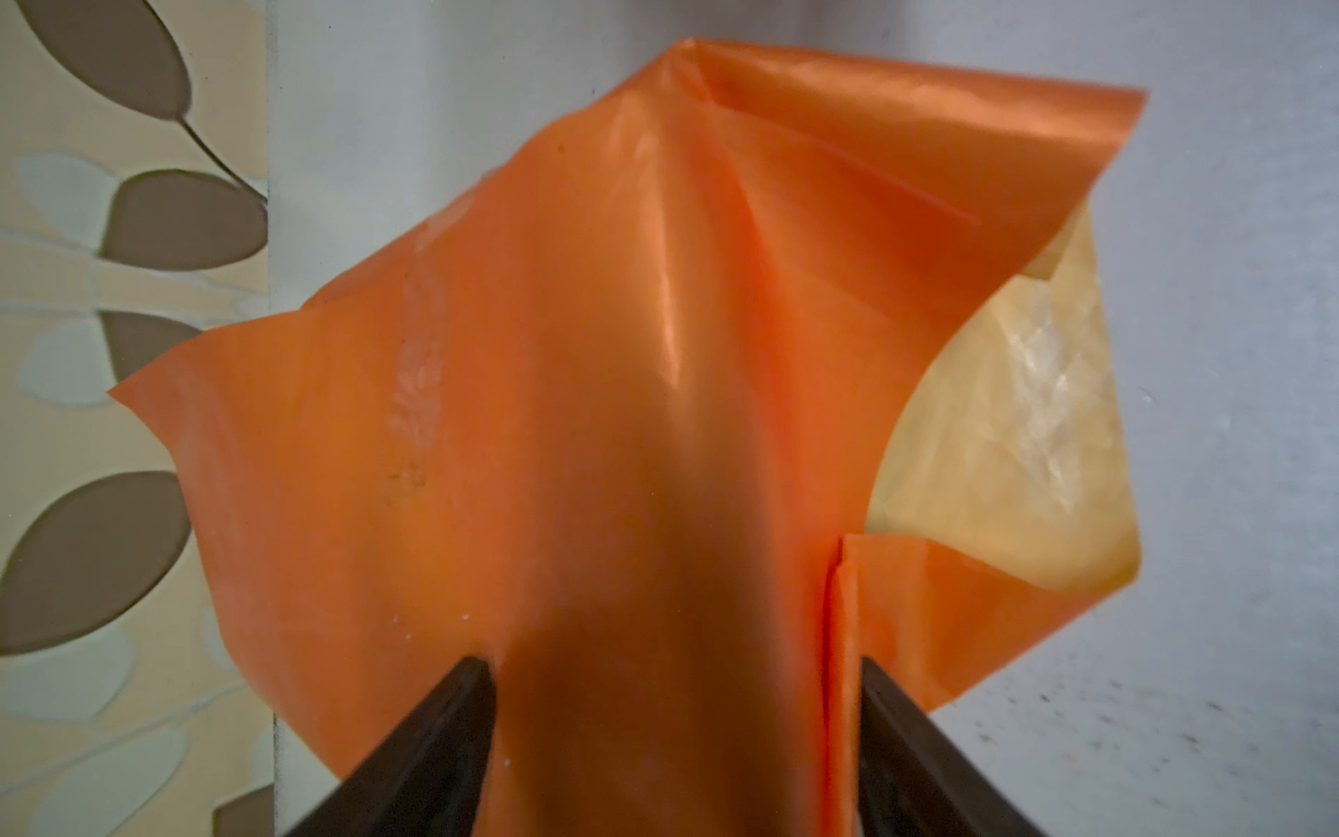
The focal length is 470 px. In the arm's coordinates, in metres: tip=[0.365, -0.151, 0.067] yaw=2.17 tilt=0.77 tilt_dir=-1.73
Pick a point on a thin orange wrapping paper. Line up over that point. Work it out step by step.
Thin orange wrapping paper: pixel (579, 363)
Spot straight below the gripper: (664, 688)
Gap right in the image ≈ -0.002 m
Gap up in the image ≈ 0.059 m
Image right, in the arm's axes = (cos(yaw), sin(yaw)) = (cos(2.17), sin(2.17)) = (-0.564, 0.826)
Image up, in the arm's axes = (-sin(yaw), cos(yaw)) = (-0.826, -0.564)
Move = gap right * image right + gap up * image up = -0.002 * (-0.564, 0.826) + 0.059 * (-0.826, -0.564) = (-0.048, -0.035) m
New position = tip + move = (0.365, -0.151) + (-0.048, -0.035) = (0.317, -0.186) m
Length of the move = sqrt((-0.048)^2 + (-0.035)^2) = 0.059 m
Lined up to begin with (within 0.02 m)? 0.059 >= 0.02, so no
